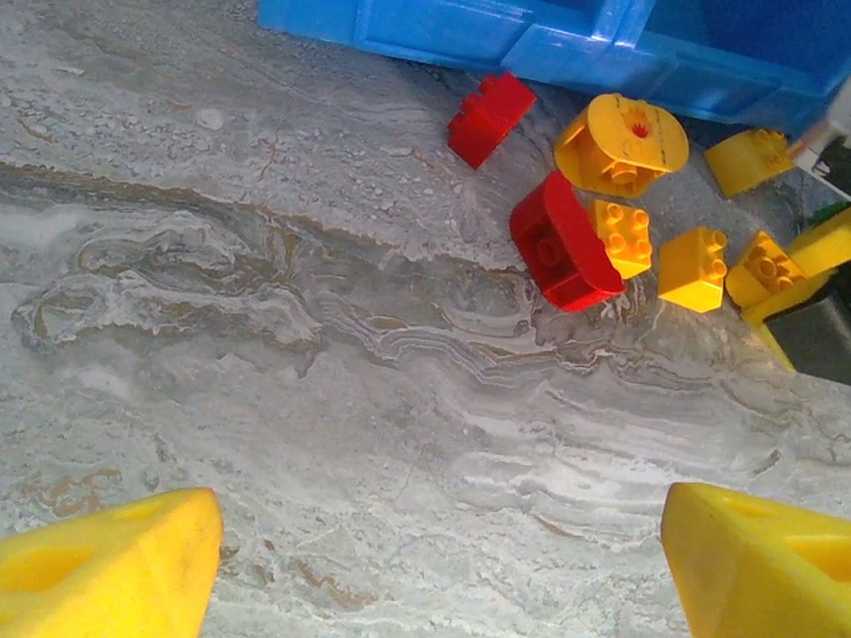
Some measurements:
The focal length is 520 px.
As viewed by the camera, the gripper fingers sit, relative to the blue tray at pixel (x=758, y=63), on the left.
As viewed by the camera, the yellow brick at pixel (x=693, y=269) sits, relative to the gripper fingers, on the right.
the on-screen vertical direction for getting the yellow brick at pixel (x=693, y=269) to the blue tray at pixel (x=758, y=63) is up
